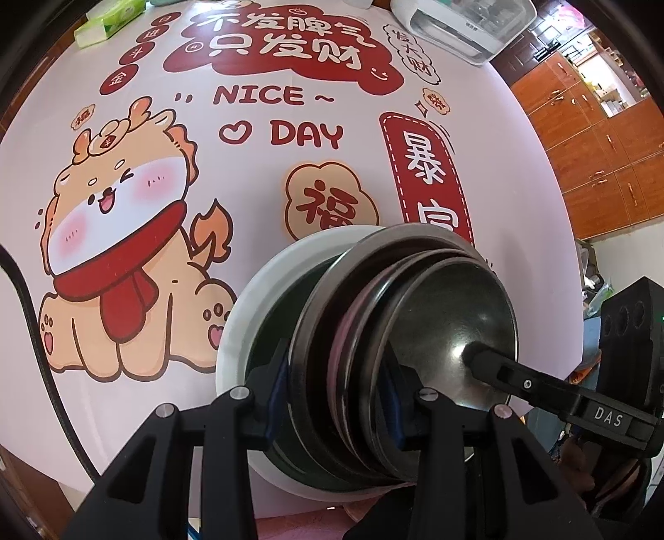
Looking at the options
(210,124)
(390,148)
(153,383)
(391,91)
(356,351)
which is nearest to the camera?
(356,351)

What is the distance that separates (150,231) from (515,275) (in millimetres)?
398

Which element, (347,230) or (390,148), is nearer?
(347,230)

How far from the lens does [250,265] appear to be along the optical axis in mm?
179

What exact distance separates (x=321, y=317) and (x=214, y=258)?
0.357 ft

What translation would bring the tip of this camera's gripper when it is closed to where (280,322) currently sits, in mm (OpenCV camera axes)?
(-32, -8, 30)

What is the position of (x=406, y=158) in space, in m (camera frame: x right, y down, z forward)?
(0.081, -0.131, 0.240)

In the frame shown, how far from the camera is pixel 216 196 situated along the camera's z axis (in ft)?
0.582

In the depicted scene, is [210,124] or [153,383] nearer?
[153,383]

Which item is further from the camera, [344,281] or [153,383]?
[153,383]

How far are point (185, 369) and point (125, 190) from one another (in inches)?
6.15

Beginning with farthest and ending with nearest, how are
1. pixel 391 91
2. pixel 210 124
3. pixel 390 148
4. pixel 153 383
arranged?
pixel 391 91, pixel 390 148, pixel 210 124, pixel 153 383

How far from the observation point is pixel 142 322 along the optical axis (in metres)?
0.148

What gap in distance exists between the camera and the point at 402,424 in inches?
2.73

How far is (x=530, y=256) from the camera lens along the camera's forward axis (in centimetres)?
29.2

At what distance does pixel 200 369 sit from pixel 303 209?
0.473 feet

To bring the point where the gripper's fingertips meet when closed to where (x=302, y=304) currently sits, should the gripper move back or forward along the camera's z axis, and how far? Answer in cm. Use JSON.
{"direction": "forward", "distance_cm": 3.7}

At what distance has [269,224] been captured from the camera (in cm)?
18.7

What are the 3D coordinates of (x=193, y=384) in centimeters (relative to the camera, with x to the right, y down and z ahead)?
(-9.8, 7.3, 15.4)

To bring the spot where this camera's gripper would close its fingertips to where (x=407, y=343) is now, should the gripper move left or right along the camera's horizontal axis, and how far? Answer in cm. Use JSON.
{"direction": "right", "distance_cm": 4.2}

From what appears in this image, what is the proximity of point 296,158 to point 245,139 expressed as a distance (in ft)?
0.164

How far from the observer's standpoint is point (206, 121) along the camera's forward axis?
18.2 centimetres

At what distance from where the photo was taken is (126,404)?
0.434ft

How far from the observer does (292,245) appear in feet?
0.563

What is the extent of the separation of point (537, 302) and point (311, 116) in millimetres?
387

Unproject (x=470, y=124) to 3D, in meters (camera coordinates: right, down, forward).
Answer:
(0.219, -0.246, 0.299)

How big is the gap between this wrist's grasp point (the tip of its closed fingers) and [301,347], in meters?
0.031
